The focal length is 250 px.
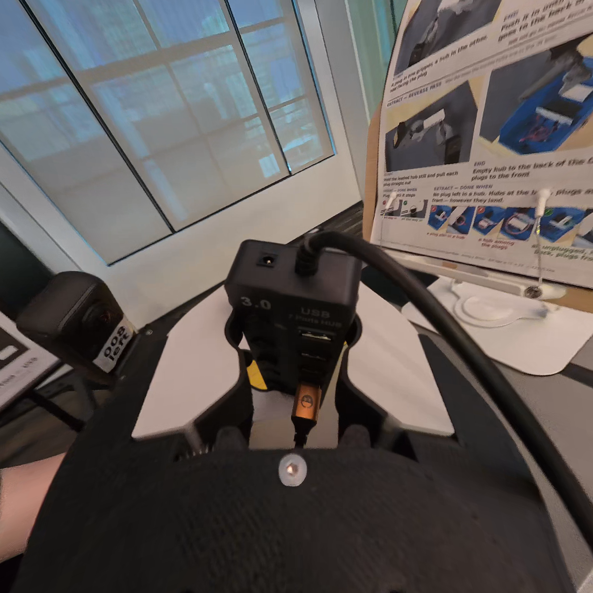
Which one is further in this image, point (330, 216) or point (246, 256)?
point (330, 216)

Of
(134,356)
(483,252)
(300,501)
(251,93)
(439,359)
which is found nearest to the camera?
(300,501)

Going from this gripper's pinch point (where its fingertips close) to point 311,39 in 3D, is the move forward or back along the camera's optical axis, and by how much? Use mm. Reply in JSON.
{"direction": "forward", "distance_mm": 2531}

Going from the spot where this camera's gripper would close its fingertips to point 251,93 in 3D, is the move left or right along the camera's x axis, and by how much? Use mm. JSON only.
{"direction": "left", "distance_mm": 471}

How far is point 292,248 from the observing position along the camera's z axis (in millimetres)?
90

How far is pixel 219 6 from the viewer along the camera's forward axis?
2.302 meters

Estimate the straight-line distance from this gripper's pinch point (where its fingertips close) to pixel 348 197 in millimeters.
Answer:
3696

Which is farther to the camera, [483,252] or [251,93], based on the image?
[251,93]

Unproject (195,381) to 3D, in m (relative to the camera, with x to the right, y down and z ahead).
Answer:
(-0.030, 0.025, 0.073)

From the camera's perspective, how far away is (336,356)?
0.355 ft

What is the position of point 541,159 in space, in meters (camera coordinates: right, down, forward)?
(0.222, -0.124, 0.225)

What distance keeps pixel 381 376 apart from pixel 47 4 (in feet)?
11.052

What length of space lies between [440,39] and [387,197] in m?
0.174

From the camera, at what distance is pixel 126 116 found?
7.317 ft

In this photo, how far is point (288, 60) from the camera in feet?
8.856

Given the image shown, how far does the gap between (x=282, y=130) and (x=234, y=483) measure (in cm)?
345.2

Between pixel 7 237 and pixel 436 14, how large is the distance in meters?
1.550

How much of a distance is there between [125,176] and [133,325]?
4.907ft

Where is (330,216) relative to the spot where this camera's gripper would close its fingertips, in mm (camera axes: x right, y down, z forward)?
(478, -1102, 3298)

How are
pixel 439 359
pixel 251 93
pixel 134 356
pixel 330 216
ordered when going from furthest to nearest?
pixel 330 216 > pixel 251 93 > pixel 134 356 > pixel 439 359

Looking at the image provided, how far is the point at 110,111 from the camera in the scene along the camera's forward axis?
2169 millimetres

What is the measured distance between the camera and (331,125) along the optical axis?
10.097ft

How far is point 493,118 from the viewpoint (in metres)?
0.250

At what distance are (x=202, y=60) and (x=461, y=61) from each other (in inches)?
121.28

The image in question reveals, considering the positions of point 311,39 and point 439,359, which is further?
point 311,39

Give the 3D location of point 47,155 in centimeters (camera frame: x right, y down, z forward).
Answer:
(-207.0, -117.0, 207.0)

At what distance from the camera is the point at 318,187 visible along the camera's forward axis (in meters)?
3.233
